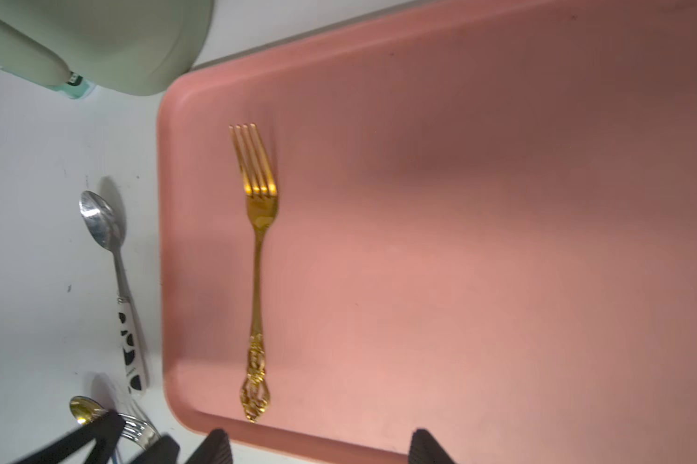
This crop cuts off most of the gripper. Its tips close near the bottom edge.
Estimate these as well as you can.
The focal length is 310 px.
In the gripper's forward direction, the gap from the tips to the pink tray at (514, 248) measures 0.105 m.
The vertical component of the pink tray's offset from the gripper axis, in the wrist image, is 0.016 m up.
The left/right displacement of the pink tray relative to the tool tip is 0.112 m right.
